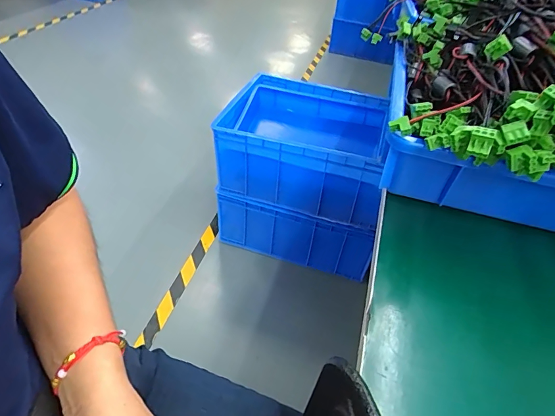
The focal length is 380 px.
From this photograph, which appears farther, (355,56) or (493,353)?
(355,56)

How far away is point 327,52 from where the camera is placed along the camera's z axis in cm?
270.4

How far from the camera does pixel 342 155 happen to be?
956 millimetres

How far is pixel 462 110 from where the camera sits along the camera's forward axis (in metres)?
0.338

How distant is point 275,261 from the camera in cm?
125.2

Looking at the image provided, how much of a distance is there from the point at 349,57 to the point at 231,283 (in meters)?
1.990

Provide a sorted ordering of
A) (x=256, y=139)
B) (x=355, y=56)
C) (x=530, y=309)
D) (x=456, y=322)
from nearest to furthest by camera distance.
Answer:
(x=530, y=309) < (x=456, y=322) < (x=256, y=139) < (x=355, y=56)

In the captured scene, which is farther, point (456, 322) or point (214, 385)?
point (456, 322)

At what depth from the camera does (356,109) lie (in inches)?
45.74

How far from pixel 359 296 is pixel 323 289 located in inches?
4.37

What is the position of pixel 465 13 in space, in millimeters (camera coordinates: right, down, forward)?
(241, -249, 485)

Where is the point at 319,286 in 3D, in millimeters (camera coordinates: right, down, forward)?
(130, 245, 1182)

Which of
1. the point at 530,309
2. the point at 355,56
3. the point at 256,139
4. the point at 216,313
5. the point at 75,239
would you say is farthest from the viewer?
the point at 355,56

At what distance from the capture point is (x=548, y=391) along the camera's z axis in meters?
0.423

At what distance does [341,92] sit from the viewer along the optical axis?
1.211 metres

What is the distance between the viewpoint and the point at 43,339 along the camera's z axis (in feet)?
0.951

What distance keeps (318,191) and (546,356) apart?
69.4cm

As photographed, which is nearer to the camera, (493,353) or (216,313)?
(493,353)

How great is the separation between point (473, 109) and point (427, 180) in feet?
0.263

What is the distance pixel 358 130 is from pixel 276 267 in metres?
0.509

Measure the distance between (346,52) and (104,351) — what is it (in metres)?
2.672

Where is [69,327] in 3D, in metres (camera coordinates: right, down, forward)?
(-0.157, 0.090, 0.286)

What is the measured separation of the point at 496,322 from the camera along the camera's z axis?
0.445 metres
